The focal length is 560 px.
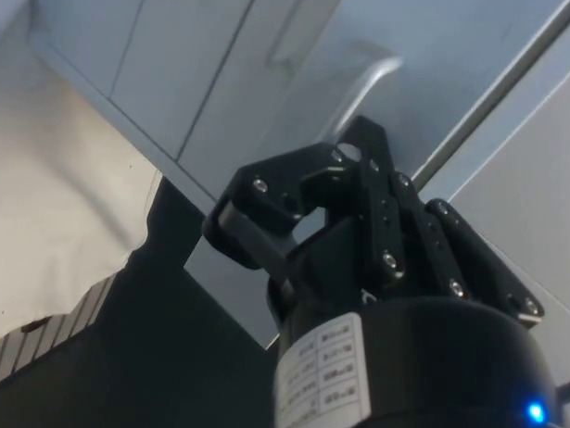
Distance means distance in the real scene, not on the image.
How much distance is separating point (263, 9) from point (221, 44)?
4.1 centimetres

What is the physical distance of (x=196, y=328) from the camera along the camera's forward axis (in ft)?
3.79

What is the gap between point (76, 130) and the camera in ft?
1.99

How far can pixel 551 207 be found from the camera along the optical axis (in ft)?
3.81

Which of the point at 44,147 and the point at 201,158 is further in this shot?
the point at 44,147

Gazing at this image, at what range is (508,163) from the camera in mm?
1167

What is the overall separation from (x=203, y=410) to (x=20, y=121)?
0.73 meters

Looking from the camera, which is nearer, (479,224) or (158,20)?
(158,20)

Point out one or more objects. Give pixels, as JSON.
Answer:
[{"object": "handle", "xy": [362, 90]}]

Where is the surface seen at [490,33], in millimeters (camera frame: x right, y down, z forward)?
(95, -84, 265)

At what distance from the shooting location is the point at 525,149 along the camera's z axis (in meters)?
1.14

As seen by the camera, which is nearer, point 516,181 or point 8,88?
point 8,88

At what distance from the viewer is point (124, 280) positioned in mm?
1084

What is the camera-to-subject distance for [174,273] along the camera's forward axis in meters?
1.18

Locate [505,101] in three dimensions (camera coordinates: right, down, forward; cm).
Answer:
(11.0, -5.6, 28.4)

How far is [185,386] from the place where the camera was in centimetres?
110.0

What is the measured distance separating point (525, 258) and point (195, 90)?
1036 mm

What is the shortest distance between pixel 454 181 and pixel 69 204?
541 millimetres
